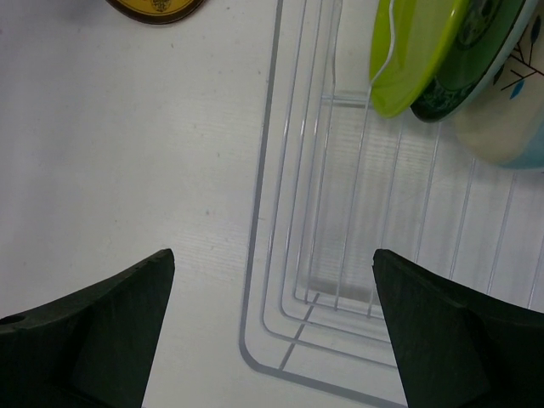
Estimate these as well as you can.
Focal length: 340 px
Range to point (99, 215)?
41.4 cm, roughly.

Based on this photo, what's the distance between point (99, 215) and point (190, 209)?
It's about 13.2 cm.

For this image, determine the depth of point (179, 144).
The camera is 36.8 cm from point (179, 144).

